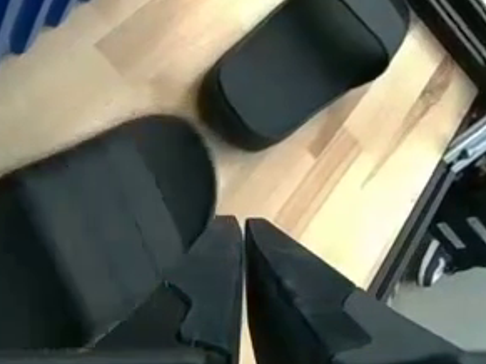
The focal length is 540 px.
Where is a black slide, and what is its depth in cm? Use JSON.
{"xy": [319, 47], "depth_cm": 42.5}
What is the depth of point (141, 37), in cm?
38.7
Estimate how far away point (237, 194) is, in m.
0.388
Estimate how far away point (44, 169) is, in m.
0.245
